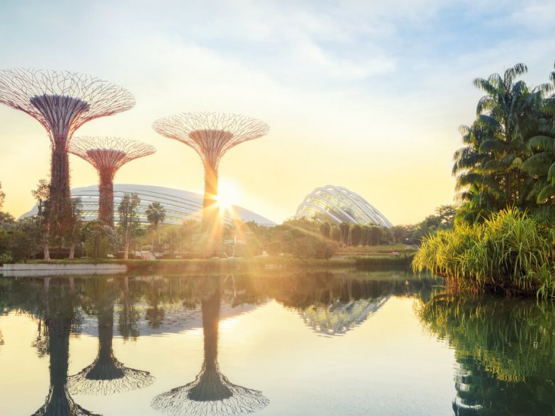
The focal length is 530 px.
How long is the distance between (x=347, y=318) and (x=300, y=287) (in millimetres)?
11138

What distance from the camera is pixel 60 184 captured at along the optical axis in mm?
51358

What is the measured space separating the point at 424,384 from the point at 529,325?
287 inches

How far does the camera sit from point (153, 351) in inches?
408

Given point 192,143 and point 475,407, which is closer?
point 475,407

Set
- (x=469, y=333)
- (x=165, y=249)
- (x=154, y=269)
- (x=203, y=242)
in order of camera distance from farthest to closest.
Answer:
(x=165, y=249)
(x=203, y=242)
(x=154, y=269)
(x=469, y=333)

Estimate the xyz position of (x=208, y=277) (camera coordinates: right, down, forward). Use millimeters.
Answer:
(-4500, 4559, 34310)

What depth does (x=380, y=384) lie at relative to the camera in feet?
27.2

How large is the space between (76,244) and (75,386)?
44390mm

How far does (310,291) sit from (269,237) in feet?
122

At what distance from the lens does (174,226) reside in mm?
71851

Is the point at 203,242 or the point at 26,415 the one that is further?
the point at 203,242

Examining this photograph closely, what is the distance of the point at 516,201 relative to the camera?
25678 millimetres

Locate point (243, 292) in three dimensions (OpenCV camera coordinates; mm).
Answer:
(-1554, 3809, 23683)

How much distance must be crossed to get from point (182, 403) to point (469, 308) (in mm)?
13045

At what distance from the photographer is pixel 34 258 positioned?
46146 mm

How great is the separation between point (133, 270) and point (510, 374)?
36419 millimetres

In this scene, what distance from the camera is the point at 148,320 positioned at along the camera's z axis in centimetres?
1437

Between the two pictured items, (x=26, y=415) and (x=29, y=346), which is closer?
(x=26, y=415)

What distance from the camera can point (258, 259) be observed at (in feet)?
163

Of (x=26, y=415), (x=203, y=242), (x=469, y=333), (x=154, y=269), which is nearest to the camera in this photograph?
(x=26, y=415)

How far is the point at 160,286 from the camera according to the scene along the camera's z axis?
88.6ft

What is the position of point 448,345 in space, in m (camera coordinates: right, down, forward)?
(3.65, 2.95, 11.65)
